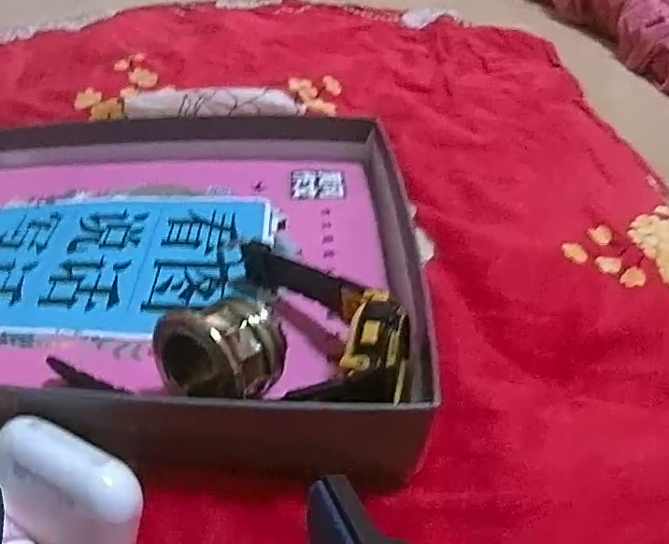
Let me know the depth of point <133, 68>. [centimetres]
47
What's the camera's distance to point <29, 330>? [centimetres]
22
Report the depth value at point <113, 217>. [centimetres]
30
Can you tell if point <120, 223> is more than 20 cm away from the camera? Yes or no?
Yes.
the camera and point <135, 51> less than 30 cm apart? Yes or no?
No.
